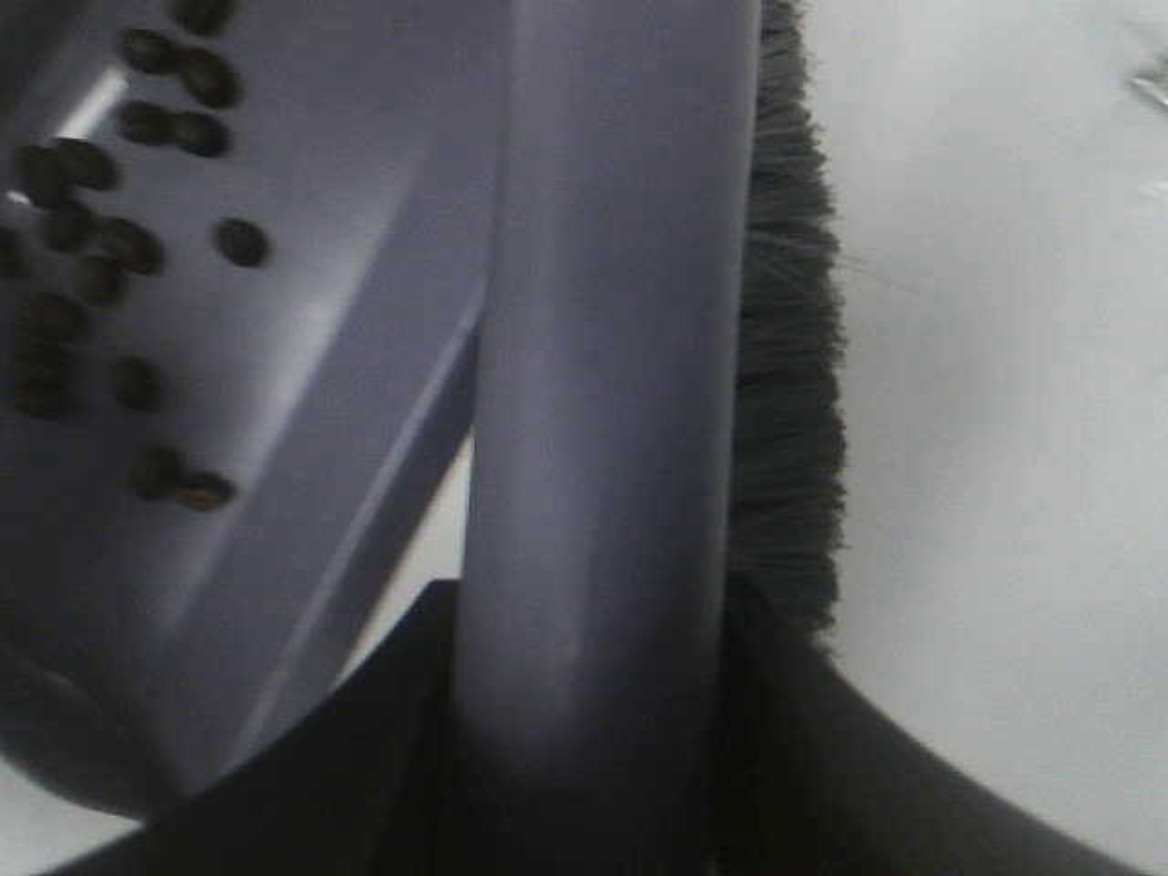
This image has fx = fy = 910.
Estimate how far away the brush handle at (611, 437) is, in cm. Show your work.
Actual size ≈ 2.7 cm
Edges: (477, 429), (728, 444)
Size in pixels = √((728 - 477)² + (444 - 429)²) = 251 px
Depth = focal length × actual size / size in pixels = 910 × 2.7 / 251 = 9.8 cm
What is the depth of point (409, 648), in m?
0.10
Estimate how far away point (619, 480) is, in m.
0.09
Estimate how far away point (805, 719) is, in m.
0.08
